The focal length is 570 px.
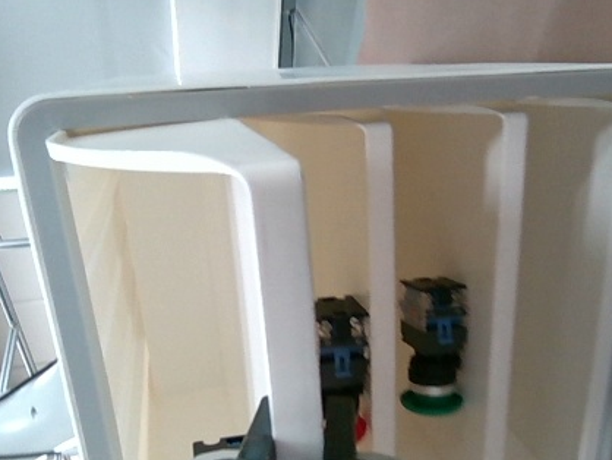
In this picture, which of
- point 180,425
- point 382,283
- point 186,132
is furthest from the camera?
point 180,425

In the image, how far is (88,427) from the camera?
230 millimetres

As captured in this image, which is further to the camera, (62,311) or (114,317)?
(114,317)

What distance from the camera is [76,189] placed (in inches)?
8.67

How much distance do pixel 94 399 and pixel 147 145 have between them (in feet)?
0.401

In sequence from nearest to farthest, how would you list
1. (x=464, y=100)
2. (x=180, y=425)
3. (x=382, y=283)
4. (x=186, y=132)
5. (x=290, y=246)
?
1. (x=290, y=246)
2. (x=186, y=132)
3. (x=464, y=100)
4. (x=382, y=283)
5. (x=180, y=425)

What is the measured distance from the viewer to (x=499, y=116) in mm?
254

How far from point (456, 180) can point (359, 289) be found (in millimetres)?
77

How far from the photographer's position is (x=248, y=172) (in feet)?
0.410

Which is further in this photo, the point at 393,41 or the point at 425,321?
the point at 393,41

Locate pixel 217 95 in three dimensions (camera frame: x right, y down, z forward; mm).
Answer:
(-31, -47, 202)

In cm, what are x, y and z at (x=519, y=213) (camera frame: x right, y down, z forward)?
(10.2, -0.8, 26.5)

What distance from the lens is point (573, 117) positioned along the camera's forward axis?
0.950 ft

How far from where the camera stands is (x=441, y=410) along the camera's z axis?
1.080 ft

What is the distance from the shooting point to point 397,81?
0.223 meters

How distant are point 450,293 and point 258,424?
0.661 feet

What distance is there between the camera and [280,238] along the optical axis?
5.02 inches

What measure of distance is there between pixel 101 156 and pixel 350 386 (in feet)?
0.633

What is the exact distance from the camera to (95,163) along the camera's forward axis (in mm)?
156

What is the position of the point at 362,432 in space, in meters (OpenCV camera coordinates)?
(0.030, 0.108, 0.298)

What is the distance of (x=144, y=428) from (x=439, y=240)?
0.693 ft

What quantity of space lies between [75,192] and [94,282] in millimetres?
40
